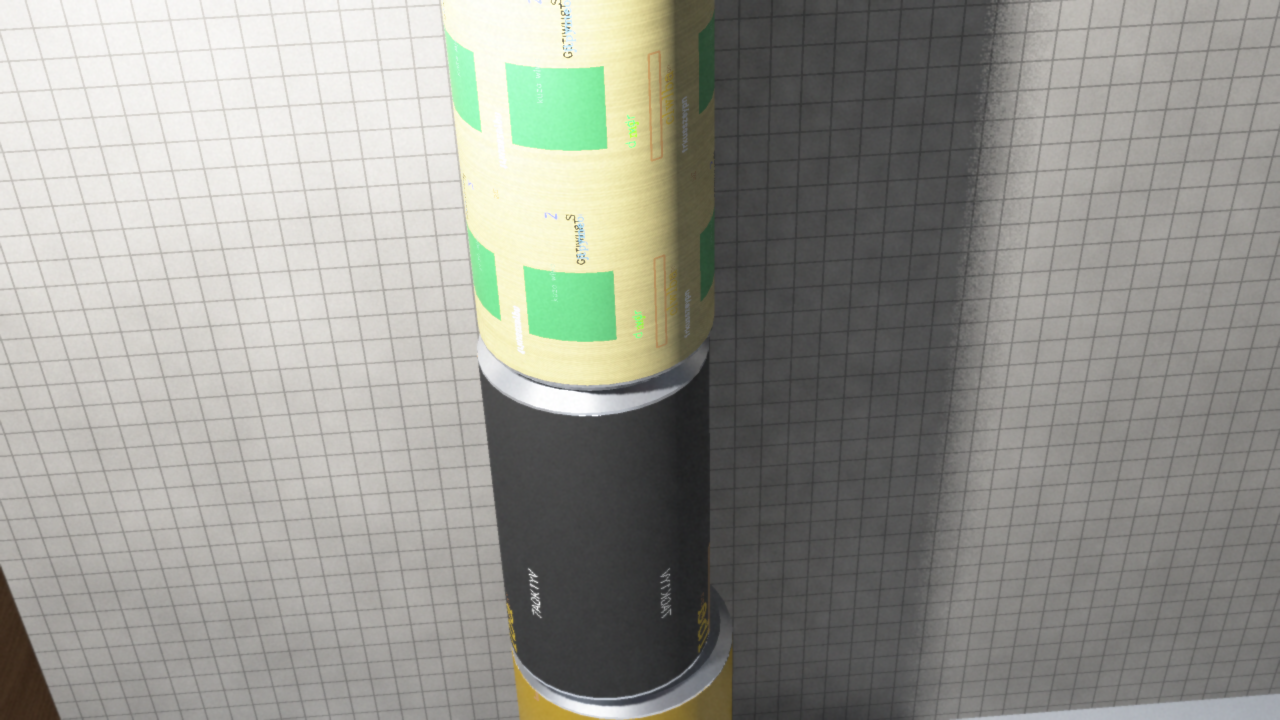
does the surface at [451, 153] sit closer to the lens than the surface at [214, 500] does yes
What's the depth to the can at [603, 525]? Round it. around 0.42 m
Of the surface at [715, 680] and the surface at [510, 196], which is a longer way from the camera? the surface at [715, 680]
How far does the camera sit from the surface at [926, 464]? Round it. around 0.56 m
